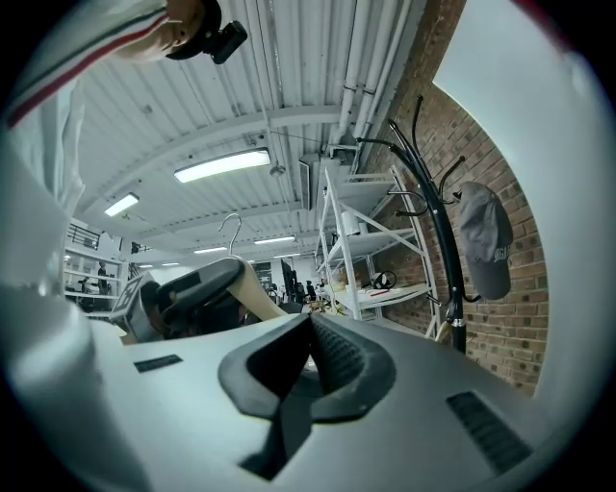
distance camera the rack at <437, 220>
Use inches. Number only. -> 14.9
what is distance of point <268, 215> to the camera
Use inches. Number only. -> 129.5
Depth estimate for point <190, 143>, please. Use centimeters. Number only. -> 115.8
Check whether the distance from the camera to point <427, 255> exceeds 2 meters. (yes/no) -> no
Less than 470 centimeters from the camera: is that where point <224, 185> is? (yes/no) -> yes
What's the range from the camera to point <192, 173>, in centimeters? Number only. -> 137.8
